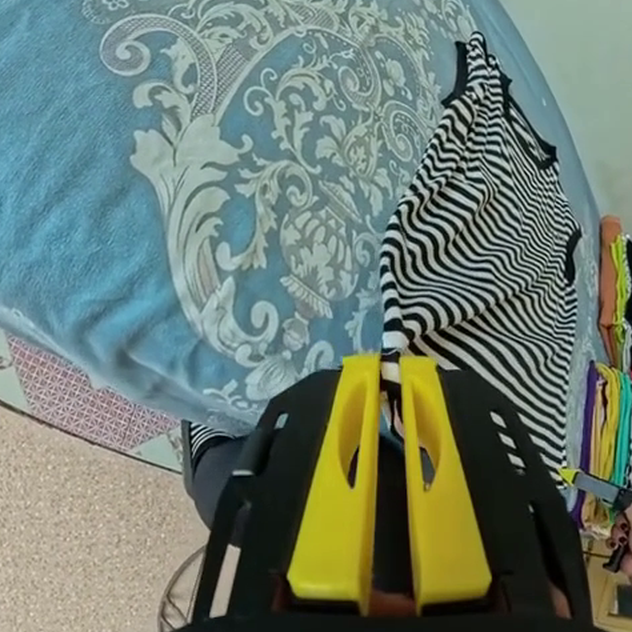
Measured from the camera, pixel column 534, row 50 is 72cm away.
distance from pixel column 534, row 50 to pixel column 255, row 392 is roughly 105cm
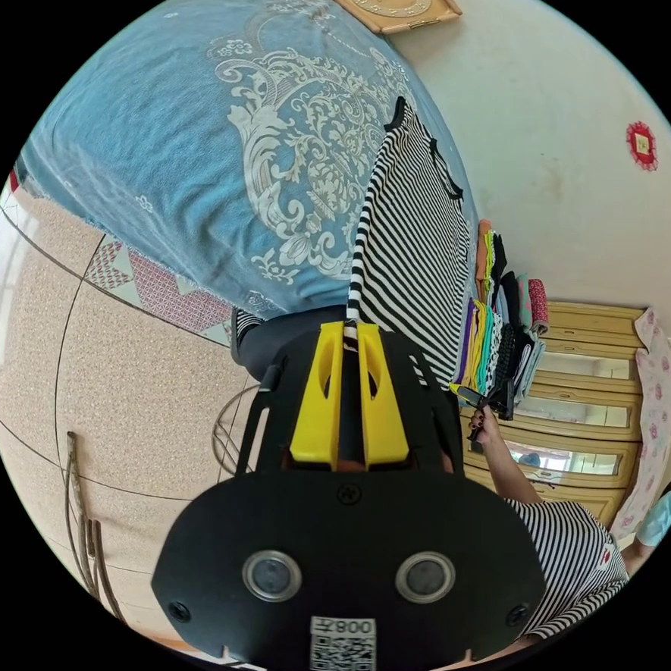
Measured from the camera, pixel column 491, row 328 is 75cm away.
distance from pixel column 504, row 336 to pixel column 283, row 328 is roughly 126cm
